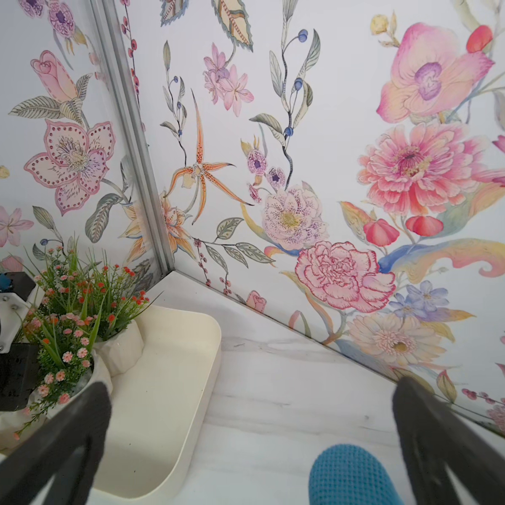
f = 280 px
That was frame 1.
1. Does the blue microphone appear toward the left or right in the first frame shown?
right
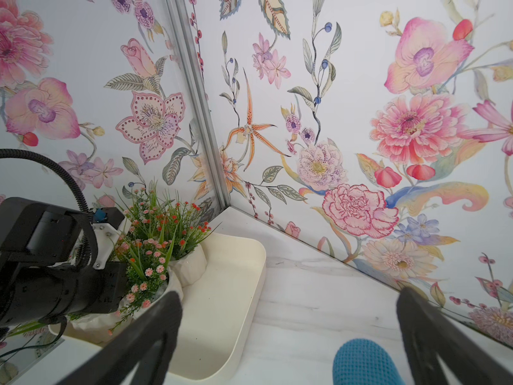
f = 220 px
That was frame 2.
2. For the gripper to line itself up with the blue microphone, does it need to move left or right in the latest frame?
right
